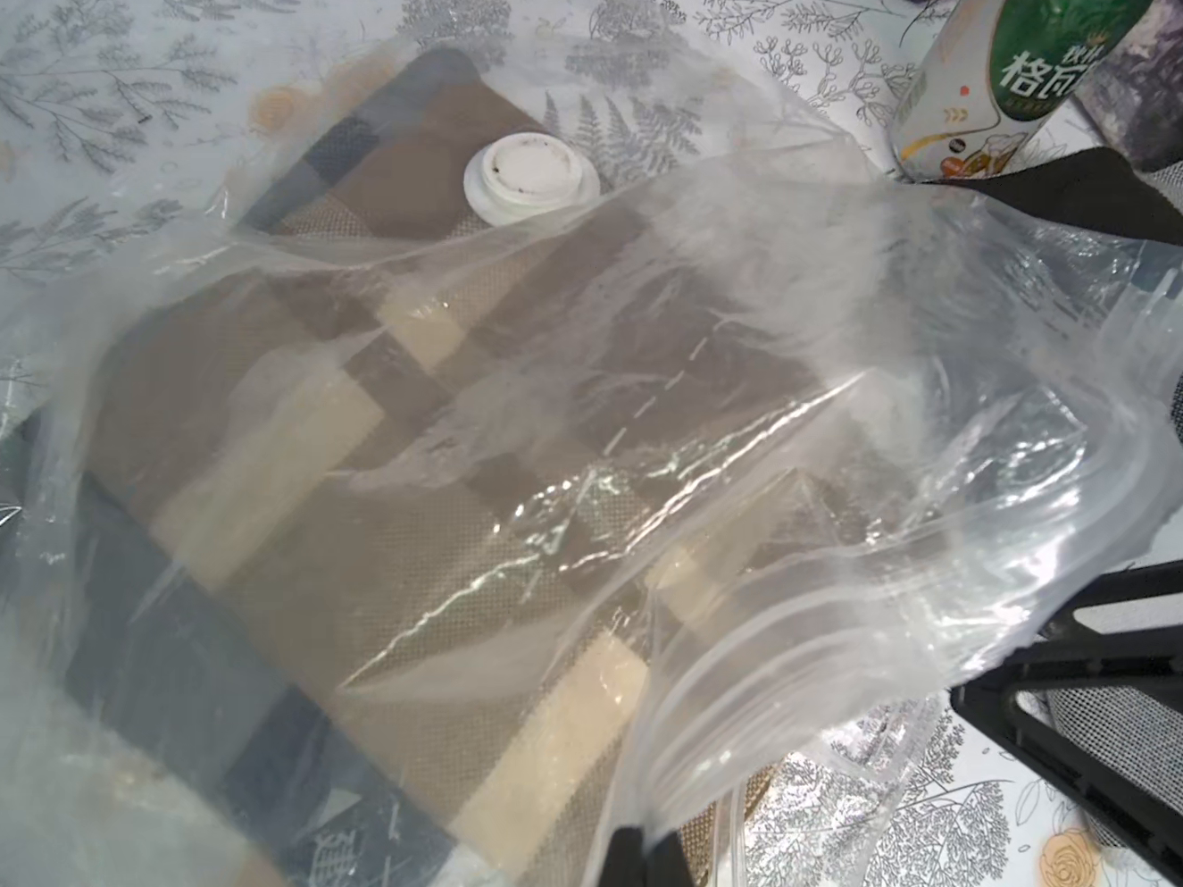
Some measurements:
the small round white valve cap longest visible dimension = 2.4 in.
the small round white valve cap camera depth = 11.3 in.
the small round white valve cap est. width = 1.6 in.
